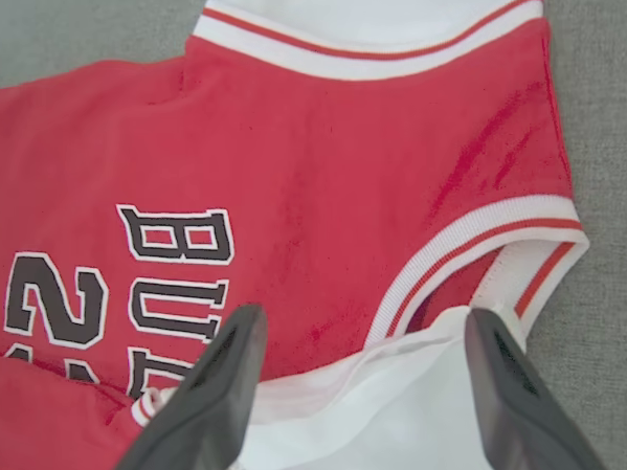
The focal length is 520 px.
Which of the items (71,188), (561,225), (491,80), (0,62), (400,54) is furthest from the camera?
(0,62)

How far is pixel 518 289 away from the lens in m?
0.16

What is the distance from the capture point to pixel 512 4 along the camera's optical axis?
7.33 inches

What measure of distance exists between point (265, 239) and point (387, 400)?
87mm

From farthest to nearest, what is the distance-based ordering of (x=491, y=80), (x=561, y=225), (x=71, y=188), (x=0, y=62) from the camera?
(x=0, y=62), (x=71, y=188), (x=491, y=80), (x=561, y=225)

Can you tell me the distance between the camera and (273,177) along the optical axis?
221 mm

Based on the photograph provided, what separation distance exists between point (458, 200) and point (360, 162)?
0.04 metres

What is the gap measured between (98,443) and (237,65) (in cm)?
17.9

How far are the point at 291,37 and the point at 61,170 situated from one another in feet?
0.50

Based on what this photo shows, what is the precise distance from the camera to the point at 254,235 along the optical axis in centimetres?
22.1

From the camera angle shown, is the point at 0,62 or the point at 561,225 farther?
the point at 0,62

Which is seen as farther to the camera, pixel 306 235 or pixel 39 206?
pixel 39 206

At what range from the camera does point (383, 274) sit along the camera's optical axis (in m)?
0.19

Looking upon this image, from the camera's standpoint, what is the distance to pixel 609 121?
0.553 ft

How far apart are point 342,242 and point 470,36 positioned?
0.09m

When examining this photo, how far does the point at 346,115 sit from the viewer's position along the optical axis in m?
0.21

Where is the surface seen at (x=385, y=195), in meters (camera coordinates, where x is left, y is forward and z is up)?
(-0.027, 0.196, 0.015)

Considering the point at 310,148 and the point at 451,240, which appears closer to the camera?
the point at 451,240

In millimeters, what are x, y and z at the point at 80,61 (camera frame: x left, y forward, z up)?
(135, 322, 100)

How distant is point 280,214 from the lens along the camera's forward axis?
0.704ft

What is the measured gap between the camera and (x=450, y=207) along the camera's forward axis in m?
0.18

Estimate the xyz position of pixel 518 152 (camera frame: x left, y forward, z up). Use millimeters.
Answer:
(-71, 175, 29)

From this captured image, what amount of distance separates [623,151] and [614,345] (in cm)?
6.5
